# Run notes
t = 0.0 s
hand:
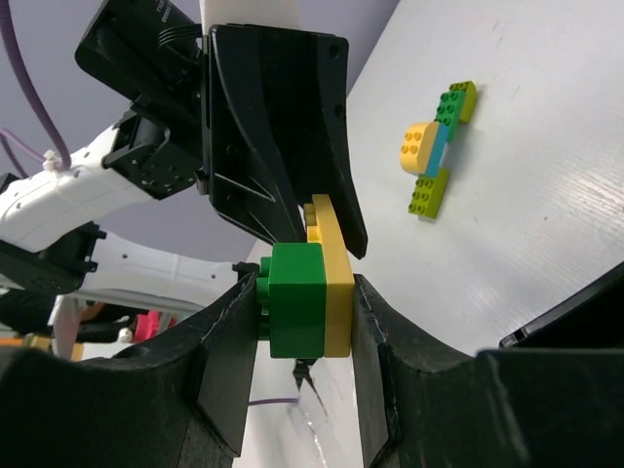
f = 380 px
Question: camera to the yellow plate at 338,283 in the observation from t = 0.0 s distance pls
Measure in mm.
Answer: 127

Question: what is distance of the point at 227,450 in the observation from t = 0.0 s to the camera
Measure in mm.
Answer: 92

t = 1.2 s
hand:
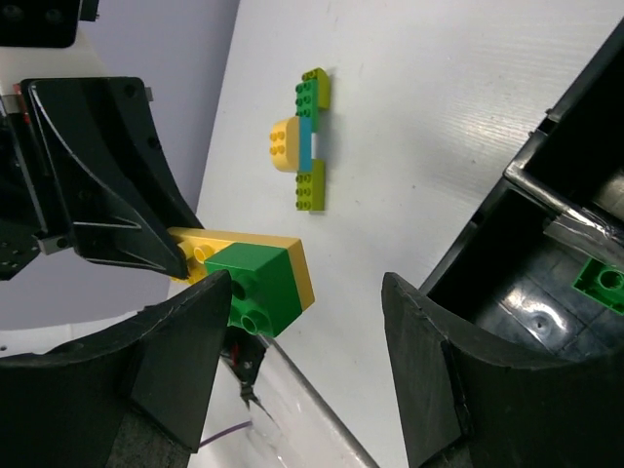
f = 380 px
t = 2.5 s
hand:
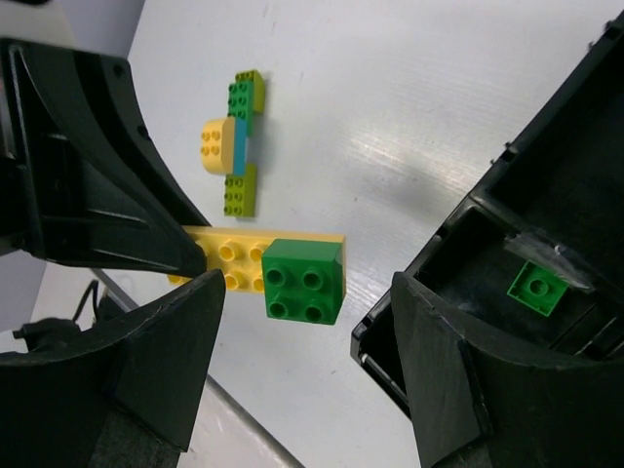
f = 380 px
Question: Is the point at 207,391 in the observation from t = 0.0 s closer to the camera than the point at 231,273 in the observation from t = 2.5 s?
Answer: Yes.

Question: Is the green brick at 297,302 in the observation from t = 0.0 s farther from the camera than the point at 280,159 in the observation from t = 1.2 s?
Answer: No.

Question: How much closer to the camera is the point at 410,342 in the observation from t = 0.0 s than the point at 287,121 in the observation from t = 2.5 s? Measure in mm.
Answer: 369

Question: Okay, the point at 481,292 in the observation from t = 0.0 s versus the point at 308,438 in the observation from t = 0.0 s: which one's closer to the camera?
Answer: point at 481,292 in the observation from t = 0.0 s

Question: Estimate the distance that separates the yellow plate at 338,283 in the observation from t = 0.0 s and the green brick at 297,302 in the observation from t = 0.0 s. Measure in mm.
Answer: 15

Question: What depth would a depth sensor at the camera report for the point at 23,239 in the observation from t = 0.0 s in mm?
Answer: 397

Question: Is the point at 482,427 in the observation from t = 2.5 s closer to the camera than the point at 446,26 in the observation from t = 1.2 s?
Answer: Yes.

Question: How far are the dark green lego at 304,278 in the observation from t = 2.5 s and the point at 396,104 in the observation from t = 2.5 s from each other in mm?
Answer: 277

